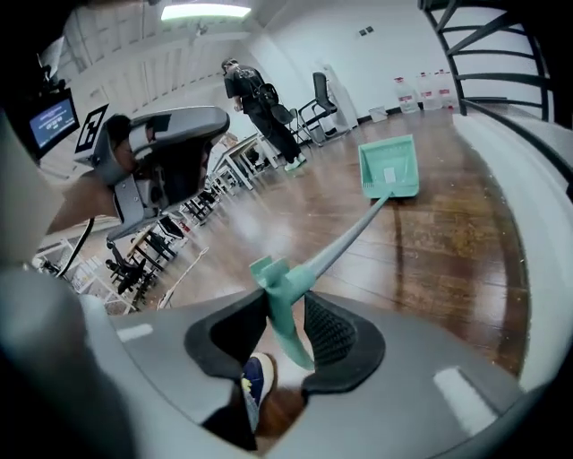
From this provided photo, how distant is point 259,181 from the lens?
2330 millimetres

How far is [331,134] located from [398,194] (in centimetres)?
232.0

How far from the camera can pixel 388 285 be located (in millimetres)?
290

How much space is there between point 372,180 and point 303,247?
1.423 feet

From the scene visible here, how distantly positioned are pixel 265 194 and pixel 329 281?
128.1cm

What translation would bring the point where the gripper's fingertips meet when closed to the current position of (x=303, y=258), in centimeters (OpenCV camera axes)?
(7.1, 7.4, 42.1)

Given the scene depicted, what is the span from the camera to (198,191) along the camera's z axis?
15.2 cm

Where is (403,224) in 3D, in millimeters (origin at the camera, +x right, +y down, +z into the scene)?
(389, -7, 371)

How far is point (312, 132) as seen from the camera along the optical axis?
80.69 inches

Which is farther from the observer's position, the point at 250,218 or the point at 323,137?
the point at 323,137

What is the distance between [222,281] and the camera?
0.71 metres

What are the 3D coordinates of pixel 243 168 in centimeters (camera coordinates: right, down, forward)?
(-114.8, -153.2, 329.9)

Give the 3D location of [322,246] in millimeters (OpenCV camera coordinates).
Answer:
(140, 76, 518)

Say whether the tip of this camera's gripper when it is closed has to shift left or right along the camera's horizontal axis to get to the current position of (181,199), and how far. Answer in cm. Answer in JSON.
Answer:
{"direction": "left", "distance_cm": 12.6}

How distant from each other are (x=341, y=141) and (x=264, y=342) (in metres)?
2.01

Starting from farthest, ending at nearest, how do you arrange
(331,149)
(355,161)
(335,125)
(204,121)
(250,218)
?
(335,125) → (331,149) → (250,218) → (355,161) → (204,121)

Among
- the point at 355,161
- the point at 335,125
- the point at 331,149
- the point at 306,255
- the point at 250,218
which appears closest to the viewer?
the point at 306,255

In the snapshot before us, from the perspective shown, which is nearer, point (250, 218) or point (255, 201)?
point (250, 218)

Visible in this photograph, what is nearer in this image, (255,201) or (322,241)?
(322,241)

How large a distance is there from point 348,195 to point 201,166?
0.66 m

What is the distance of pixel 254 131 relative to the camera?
328.2 centimetres

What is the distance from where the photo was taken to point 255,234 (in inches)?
35.62

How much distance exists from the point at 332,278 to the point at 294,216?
463 millimetres

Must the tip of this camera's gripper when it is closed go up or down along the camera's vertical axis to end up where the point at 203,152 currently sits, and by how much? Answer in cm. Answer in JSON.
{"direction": "up", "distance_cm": 13.8}

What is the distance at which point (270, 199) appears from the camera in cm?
124.9

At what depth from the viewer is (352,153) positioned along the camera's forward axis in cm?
101.0

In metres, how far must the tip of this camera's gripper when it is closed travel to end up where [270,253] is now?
0.57
